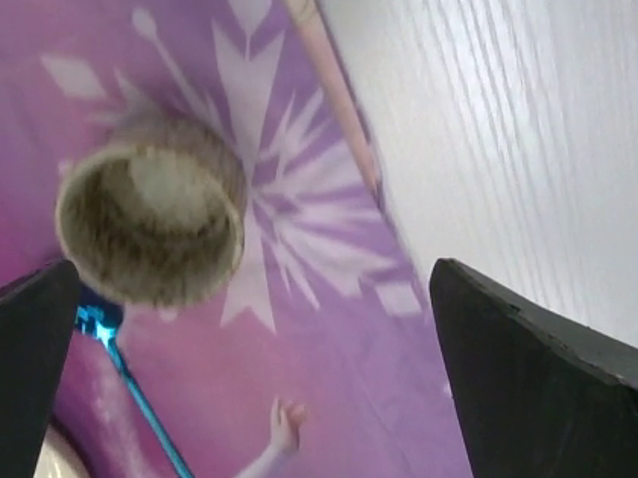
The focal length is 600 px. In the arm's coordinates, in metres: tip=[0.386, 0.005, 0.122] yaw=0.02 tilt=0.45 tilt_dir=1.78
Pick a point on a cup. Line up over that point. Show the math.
Cup: pixel (149, 211)
Going straight down, the gripper lands at: (277, 136)
Error right in the picture: about -0.055 m
Error up in the picture: about -0.037 m
Picture right, in the arm's axes = (cos(yaw), sin(yaw)) = (cos(0.02), sin(0.02)) = (1.000, 0.020)
Picture up, in the arm's axes = (-sin(yaw), cos(yaw)) = (-0.020, 1.000)
Move = error right * picture right + error up * picture up = -0.055 * (1.000, 0.020) + (-0.037) * (-0.020, 1.000) = (-0.054, -0.038) m
New position = tip + move = (0.386, 0.005) + (-0.054, -0.038) = (0.332, -0.033) m
Distance to move = sqrt((-0.054)^2 + (-0.038)^2) = 0.066 m
Lined up already (within 0.02 m)? 0.066 >= 0.02, so no
